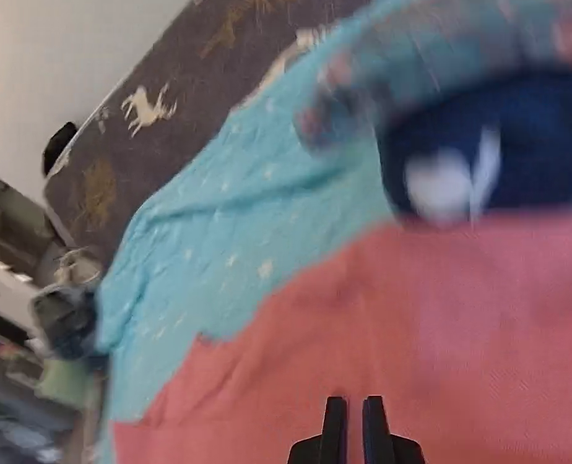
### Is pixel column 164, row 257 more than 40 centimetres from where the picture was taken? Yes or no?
Yes

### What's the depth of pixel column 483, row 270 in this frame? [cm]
14.3

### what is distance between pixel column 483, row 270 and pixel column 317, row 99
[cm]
10.0

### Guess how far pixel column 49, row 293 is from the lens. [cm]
110.5

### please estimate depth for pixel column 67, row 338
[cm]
106.1

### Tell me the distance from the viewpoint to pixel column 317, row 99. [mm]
154

